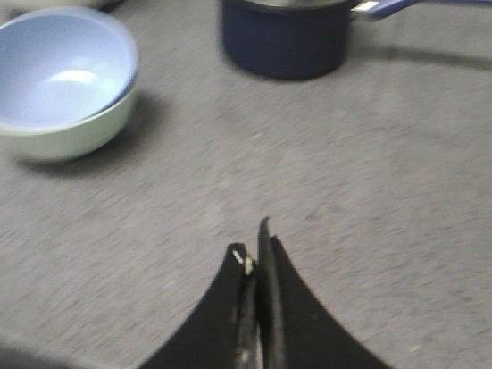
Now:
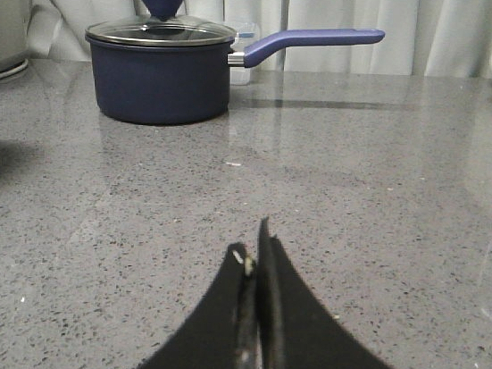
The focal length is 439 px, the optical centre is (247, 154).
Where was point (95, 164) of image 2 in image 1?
[217, 131]
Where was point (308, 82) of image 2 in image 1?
[437, 17]
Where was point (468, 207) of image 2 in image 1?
out of view
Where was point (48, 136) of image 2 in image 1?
[176, 86]
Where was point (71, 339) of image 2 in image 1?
hidden
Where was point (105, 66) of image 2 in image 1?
[229, 21]
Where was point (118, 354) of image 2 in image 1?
hidden
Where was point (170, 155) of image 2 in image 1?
[282, 125]
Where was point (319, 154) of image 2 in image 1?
[429, 140]
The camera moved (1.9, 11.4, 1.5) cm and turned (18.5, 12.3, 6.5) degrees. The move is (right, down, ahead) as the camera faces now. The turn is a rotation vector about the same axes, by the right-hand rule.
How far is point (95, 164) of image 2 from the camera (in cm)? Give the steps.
Match in image 1: (217, 131)
Lens distortion: small
Corrected for the turn = (217, 131) rotated by (-18.5, -12.3, -6.5) degrees = (122, 288)
Shift in y = 288 - 164 = 124 px
Pixels from centre = 288 - 154 = 134 px
Depth = (focal length × move down - pixels from centre × move ahead) / shift = (439 × 11.4 - 134 × 1.5) / 124 = (5004.6 - 201) / 124 = 4803.6 / 124 = 38.7 cm
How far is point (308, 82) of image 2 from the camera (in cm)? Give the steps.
Match in image 1: (437, 17)
Lens distortion: small
Corrected for the turn = (437, 17) rotated by (-18.5, -12.3, -6.5) degrees = (319, 154)
Shift in y = 154 - 82 = 72 px
Pixels from centre = 154 - 154 = 0 px
Depth = (focal length × move down - pixels from centre × move ahead) / shift = (439 × 11.4 - 0 × 1.5) / 72 = (5004.6 - 0) / 72 = 5004.6 / 72 = 69.5 cm
